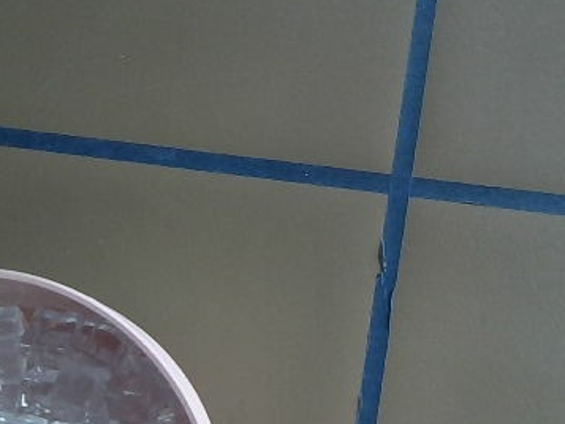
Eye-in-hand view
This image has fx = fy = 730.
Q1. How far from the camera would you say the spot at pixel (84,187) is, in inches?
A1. Roughly 15.3 inches.

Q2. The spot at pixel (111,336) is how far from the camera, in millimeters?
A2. Roughly 332 millimeters.

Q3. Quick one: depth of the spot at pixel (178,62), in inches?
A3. Roughly 15.3 inches.

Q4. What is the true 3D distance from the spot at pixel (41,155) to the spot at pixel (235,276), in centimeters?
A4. Roughly 12.2 centimeters.

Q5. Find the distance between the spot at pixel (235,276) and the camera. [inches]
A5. Roughly 14.7 inches.

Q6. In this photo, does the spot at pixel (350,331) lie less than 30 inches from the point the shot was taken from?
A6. Yes.

